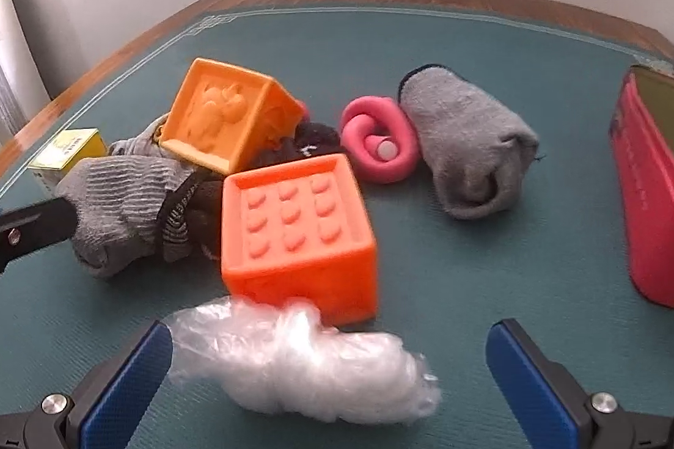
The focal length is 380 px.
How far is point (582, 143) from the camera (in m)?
0.227
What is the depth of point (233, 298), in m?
0.124
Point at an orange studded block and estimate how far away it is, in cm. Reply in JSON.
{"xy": [296, 223], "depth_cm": 13.7}
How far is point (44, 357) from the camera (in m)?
0.157
